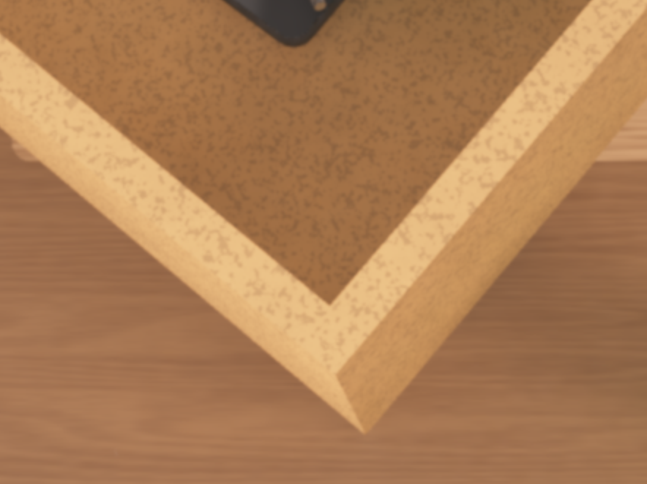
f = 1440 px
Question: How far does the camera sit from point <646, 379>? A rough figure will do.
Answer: 56 centimetres

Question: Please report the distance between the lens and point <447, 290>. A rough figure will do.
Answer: 48 centimetres

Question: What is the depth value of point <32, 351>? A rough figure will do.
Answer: 59 centimetres

